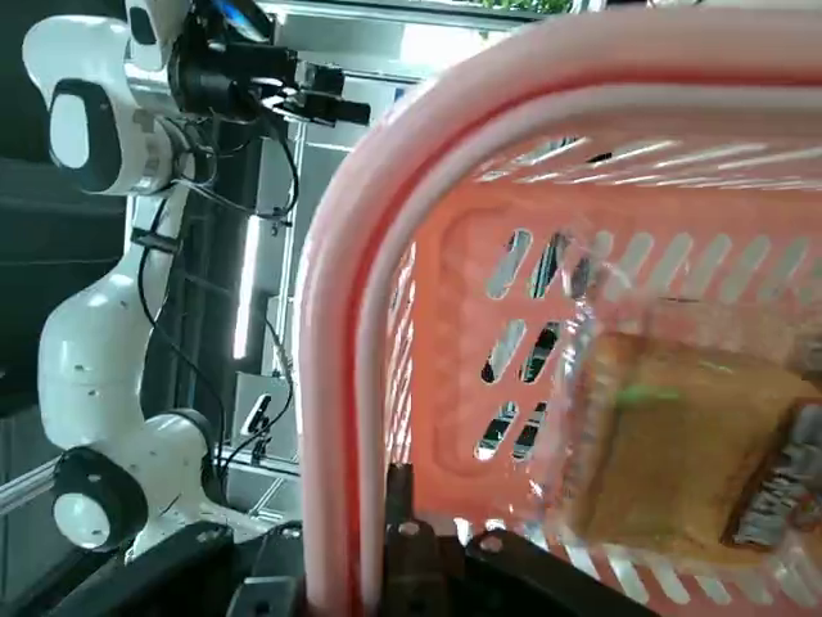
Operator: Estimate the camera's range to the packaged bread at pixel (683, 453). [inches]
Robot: Approx. 8.4 inches
